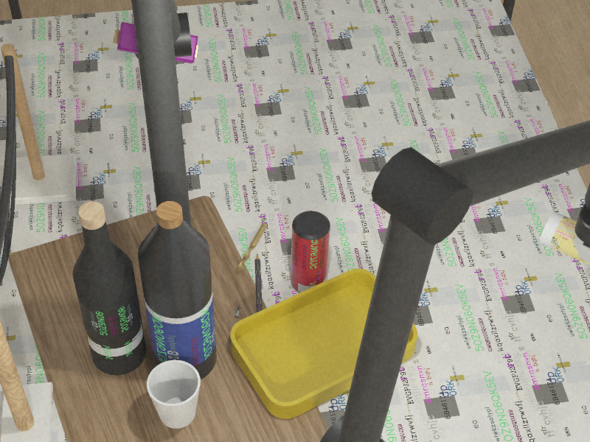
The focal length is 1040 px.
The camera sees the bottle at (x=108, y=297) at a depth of 1.30 m.
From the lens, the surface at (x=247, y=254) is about 1.57 m away.
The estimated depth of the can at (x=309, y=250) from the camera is 1.45 m.
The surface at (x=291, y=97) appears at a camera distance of 1.81 m.
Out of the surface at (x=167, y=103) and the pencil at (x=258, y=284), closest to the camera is the surface at (x=167, y=103).
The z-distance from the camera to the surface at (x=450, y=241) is 1.60 m.
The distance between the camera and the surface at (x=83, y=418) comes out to 1.39 m.
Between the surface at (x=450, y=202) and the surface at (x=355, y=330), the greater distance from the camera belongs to the surface at (x=355, y=330).
